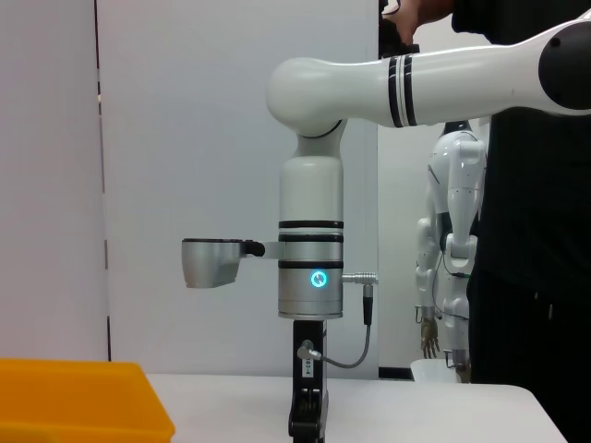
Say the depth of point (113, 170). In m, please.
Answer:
approx. 0.828 m
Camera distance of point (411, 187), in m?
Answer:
approx. 2.546 m
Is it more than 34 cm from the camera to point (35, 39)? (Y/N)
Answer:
Y
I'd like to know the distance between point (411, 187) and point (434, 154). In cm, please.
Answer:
approx. 54.1 cm
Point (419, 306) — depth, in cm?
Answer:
approx. 243.8 cm
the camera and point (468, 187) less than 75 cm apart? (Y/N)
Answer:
N
